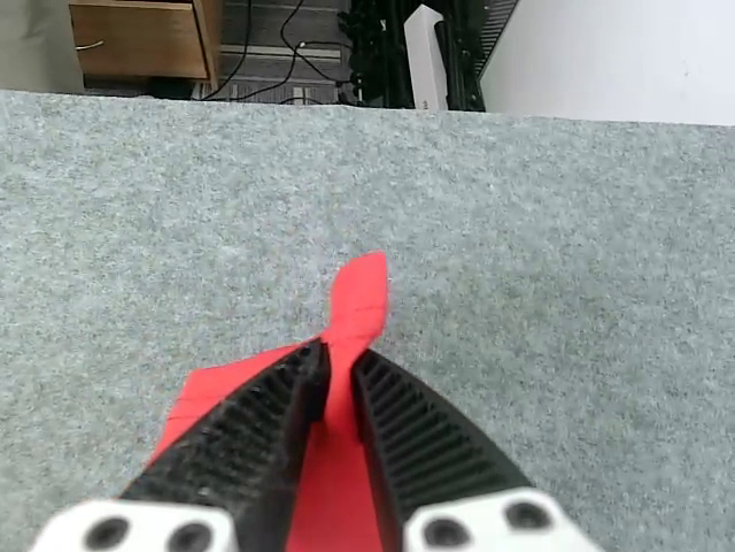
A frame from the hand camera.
- The white wall located at [620, 52] is how far from the camera, in inches? Just the number.
= 24.5
- The wooden cabinet located at [139, 38] and point [635, 109]: distance, in inches? Just the number.
= 33.3
- Say the depth of the wooden cabinet located at [139, 38]. Report lengths in inches. Just the number.
= 38.0
